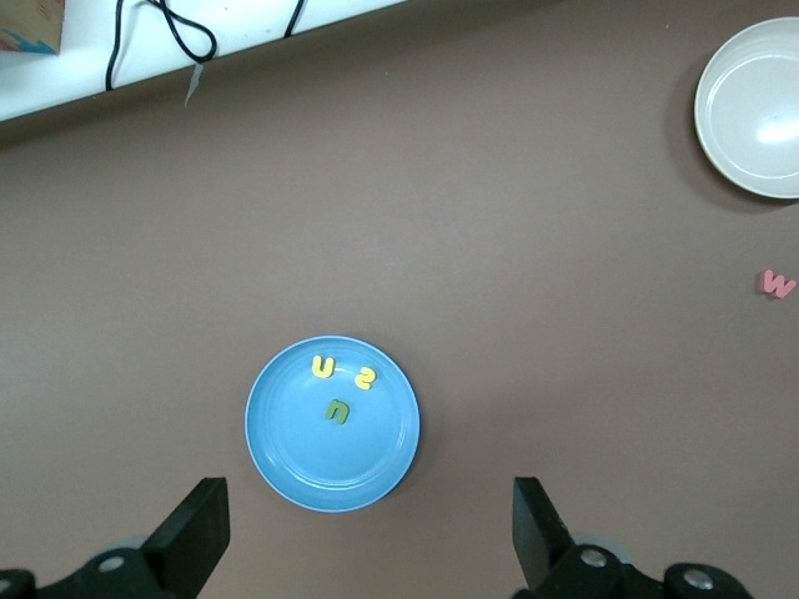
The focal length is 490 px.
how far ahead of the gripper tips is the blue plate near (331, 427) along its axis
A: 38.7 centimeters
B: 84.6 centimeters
A

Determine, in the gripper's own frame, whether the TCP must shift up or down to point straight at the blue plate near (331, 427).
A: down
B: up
A

